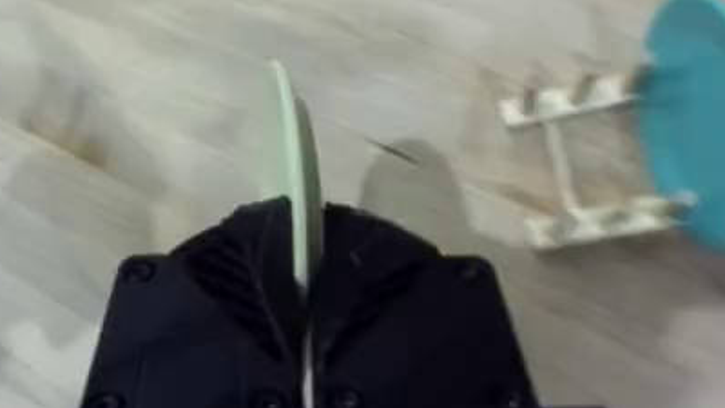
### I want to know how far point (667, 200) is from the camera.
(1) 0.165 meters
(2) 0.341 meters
2

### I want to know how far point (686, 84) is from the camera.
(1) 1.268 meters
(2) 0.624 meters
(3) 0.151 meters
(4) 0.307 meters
4

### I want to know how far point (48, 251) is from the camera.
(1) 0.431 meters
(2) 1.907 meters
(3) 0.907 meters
1

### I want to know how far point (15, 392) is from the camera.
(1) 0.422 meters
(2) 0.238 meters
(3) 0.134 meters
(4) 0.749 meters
1

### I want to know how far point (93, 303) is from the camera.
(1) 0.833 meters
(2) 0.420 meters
2

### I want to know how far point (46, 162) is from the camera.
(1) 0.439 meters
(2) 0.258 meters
1

